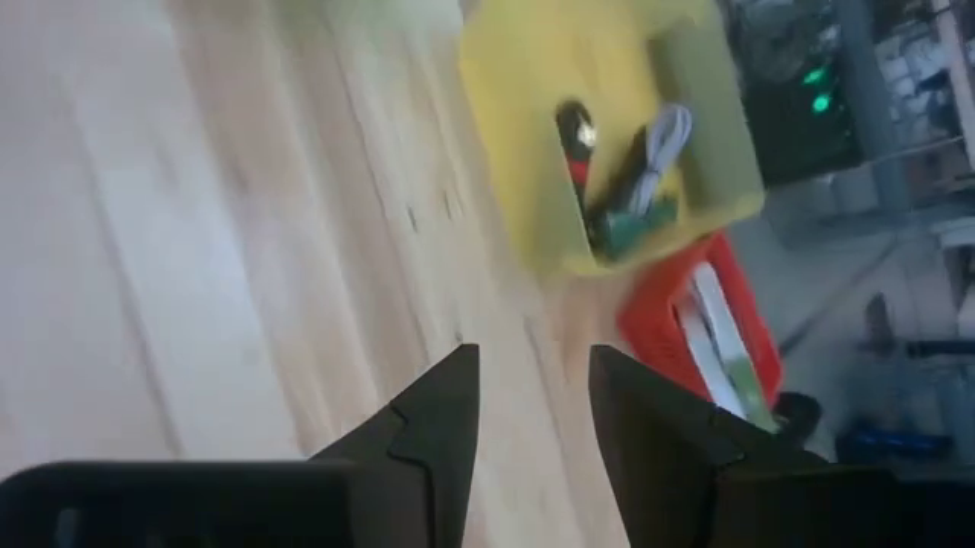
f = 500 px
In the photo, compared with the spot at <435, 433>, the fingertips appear higher.
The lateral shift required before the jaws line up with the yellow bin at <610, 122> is 0.09 m right.
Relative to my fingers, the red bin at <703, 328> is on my right.
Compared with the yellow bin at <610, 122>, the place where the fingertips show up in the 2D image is lower.
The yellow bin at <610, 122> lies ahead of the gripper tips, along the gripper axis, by 0.34 m.
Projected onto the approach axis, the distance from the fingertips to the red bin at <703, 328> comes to 0.21 m.
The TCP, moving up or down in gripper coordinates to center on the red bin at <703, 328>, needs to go 0.10 m down.
